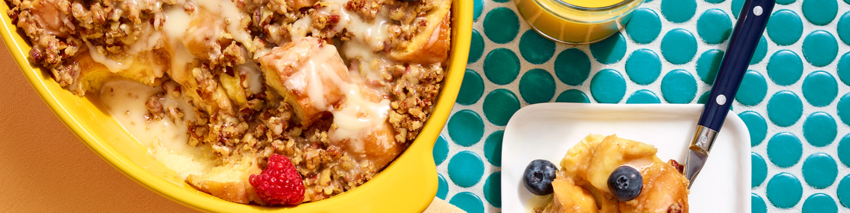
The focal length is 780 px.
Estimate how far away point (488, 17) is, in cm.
43.4
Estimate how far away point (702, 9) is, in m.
0.434
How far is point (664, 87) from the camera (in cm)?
43.3
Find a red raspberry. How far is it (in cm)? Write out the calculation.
Position in the image: (279, 182)
Edge pixels: (263, 170), (304, 199)
Size in the image = √((304 − 263)² + (199 − 170)²) = 50 px
Real size ≈ 2.2 cm
Distance = focal length × real size ÷ size in the image = 780 × 2.2 ÷ 50 = 34.3 cm
